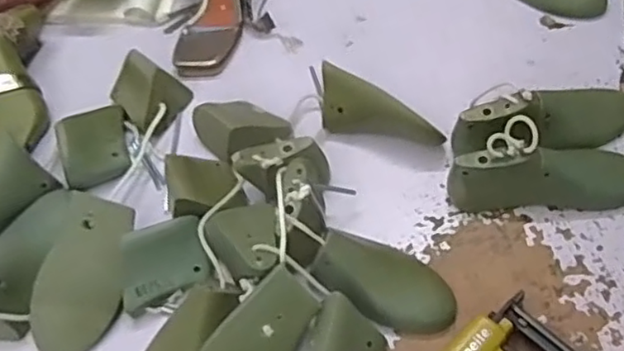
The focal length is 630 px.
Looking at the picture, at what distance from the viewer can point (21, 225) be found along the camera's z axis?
739mm

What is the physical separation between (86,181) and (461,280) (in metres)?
0.458

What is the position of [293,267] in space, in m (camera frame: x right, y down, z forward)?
(-0.015, 0.098, 0.681)

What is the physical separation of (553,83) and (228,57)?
458 mm

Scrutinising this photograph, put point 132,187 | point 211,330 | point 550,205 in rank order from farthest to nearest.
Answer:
point 132,187 > point 550,205 > point 211,330

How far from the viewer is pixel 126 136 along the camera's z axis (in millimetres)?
875

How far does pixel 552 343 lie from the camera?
2.022 ft

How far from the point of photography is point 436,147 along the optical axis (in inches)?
31.47

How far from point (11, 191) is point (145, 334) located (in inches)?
9.19

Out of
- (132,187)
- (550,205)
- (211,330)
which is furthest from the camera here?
(132,187)

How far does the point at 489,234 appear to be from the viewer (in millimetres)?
727

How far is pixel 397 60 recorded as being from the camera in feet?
3.017

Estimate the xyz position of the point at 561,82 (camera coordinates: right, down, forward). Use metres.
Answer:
(0.345, -0.130, 0.832)

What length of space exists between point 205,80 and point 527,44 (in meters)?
0.457

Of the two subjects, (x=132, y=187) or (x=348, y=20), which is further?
(x=348, y=20)

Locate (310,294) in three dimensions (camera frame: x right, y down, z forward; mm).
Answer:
(2, 123, 665)

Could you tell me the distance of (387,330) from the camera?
679mm

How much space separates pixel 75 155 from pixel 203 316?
0.938 ft

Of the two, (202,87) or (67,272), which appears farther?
(202,87)

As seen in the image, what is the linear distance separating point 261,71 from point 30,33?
0.322 meters

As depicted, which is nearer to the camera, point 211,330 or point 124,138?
point 211,330

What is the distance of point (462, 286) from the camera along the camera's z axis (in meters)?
0.694

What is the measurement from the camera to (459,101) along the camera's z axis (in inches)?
34.16
